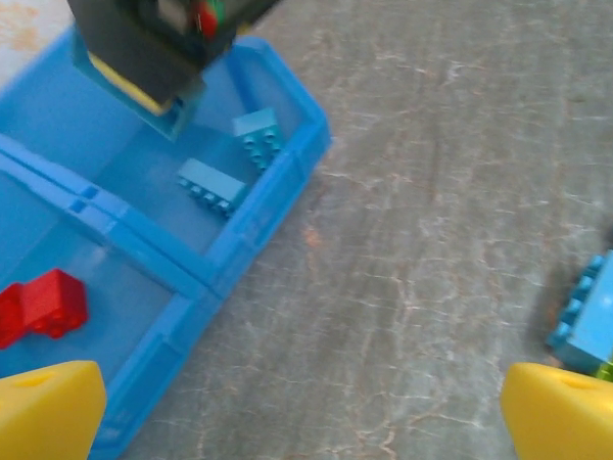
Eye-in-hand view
point (24, 434) distance to camera	6.8 centimeters
point (55, 132) camera depth	35.4 centimeters
proximity winner point (418, 71) vs point (425, 211)	point (425, 211)
